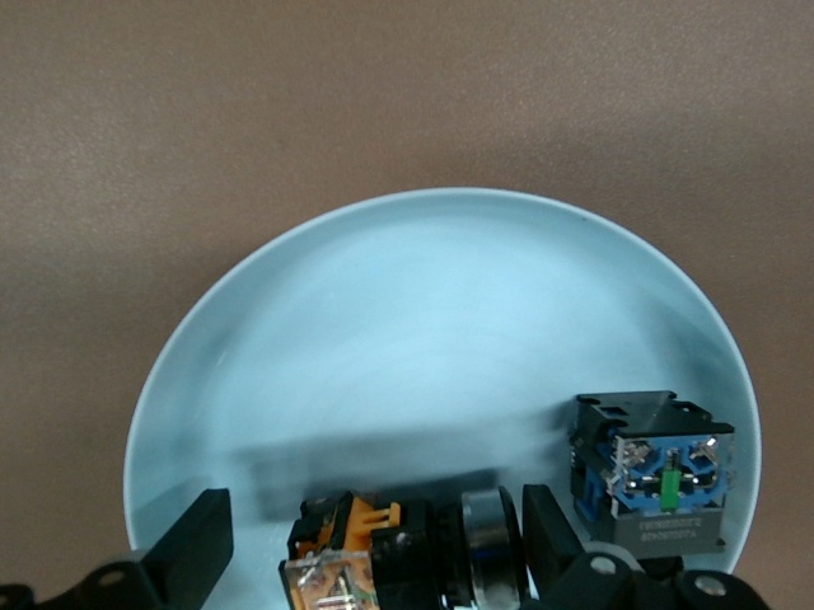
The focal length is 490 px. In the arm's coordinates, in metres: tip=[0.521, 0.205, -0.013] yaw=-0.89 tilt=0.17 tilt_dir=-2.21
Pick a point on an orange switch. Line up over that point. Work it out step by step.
Orange switch: pixel (368, 561)
Where the gripper would land: (380, 496)
Offset right in the picture ≈ -0.002 m
Offset up in the picture ≈ 0.003 m
Picture right, in the arm's axes = (cos(yaw), sin(yaw)) = (cos(-0.89), sin(-0.89)) = (0.629, -0.777)
Picture up, in the arm's axes = (-sin(yaw), cos(yaw)) = (0.777, 0.629)
Move = offset right × picture right + offset up × picture up = -0.002 × (0.629, -0.777) + 0.003 × (0.777, 0.629) = (0.001, 0.003) m
New position = tip + move = (0.521, 0.205) + (0.001, 0.003) = (0.522, 0.208) m
Distance to move = √(0.001² + 0.003²) = 0.003 m
Lined up already (within 0.02 m)? 0.003 < 0.02, so yes
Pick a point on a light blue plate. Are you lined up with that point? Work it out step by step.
Light blue plate: pixel (421, 329)
Where the gripper would land: (380, 496)
Offset right in the picture ≈ 0.015 m
Offset up in the picture ≈ 0.058 m
Picture right, in the arm's axes = (cos(yaw), sin(yaw)) = (cos(-0.89), sin(-0.89)) = (0.629, -0.777)
Picture up, in the arm's axes = (-sin(yaw), cos(yaw)) = (0.777, 0.629)
Move = offset right × picture right + offset up × picture up = 0.015 × (0.629, -0.777) + 0.058 × (0.777, 0.629) = (0.055, 0.025) m
New position = tip + move = (0.521, 0.205) + (0.055, 0.025) = (0.576, 0.230) m
Distance to move = √(0.055² + 0.025²) = 0.060 m
Lined up (within 0.02 m)? 0.060 ≥ 0.02, so no
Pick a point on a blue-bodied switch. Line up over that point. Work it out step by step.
Blue-bodied switch: pixel (655, 475)
Where the gripper would land: (380, 496)
Offset right in the picture ≈ 0.076 m
Offset up in the picture ≈ 0.024 m
Picture right, in the arm's axes = (cos(yaw), sin(yaw)) = (cos(-0.89), sin(-0.89)) = (0.629, -0.777)
Picture up, in the arm's axes = (-sin(yaw), cos(yaw)) = (0.777, 0.629)
Move = offset right × picture right + offset up × picture up = 0.076 × (0.629, -0.777) + 0.024 × (0.777, 0.629) = (0.066, -0.044) m
New position = tip + move = (0.521, 0.205) + (0.066, -0.044) = (0.587, 0.161) m
Distance to move = √(0.066² + (-0.044)²) = 0.079 m
Lined up already (within 0.02 m)? 0.079 ≥ 0.02, so no
